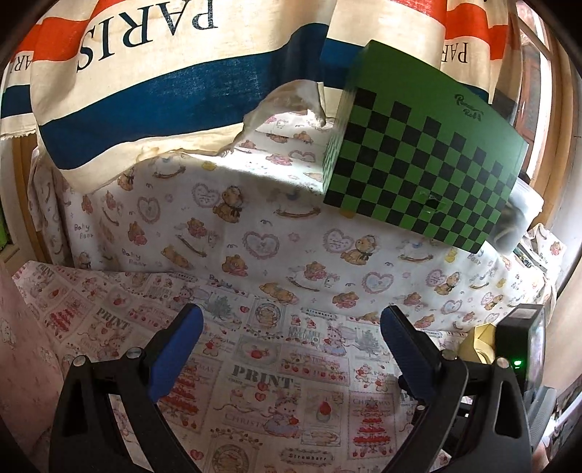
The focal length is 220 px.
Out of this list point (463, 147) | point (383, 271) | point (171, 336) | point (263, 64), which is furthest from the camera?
point (383, 271)

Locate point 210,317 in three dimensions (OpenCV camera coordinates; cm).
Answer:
(-8.4, 7.9, 21.7)

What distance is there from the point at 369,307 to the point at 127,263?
0.330 meters

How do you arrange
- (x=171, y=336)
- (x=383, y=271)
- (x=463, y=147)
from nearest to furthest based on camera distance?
(x=171, y=336) → (x=463, y=147) → (x=383, y=271)

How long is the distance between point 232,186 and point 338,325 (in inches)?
7.52

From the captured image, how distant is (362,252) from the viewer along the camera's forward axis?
0.211 metres

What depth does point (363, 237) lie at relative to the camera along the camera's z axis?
0.665 feet

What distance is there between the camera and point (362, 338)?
0.775 feet

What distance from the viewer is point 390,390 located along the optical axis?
0.595 ft

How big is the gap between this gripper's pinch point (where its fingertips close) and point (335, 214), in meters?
0.097

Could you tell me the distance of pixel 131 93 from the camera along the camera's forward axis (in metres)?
0.110

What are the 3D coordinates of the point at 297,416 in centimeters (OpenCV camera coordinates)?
(0.6, 14.6, 14.7)

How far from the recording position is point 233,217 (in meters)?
0.208

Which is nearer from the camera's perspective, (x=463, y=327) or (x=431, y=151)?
(x=431, y=151)

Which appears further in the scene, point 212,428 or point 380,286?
point 380,286

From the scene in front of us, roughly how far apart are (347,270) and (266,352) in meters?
0.116

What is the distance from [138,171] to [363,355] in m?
0.316

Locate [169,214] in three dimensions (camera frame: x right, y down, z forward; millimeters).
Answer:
(-127, -31, 212)

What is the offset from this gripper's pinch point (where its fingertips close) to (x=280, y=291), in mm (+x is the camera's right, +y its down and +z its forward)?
(-10, 21, 122)

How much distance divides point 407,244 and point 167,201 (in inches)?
9.73

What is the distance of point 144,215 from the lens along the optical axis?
0.701ft

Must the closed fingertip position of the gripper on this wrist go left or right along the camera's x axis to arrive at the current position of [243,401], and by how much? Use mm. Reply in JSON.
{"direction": "left", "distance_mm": 38}

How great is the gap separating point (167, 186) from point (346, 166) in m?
0.169

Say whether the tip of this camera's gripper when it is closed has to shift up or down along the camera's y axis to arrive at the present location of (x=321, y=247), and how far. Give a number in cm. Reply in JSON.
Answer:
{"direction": "up", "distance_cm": 3.1}

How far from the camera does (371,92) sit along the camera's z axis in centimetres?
11.6

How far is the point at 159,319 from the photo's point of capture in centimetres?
19.8

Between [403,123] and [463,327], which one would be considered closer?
[403,123]
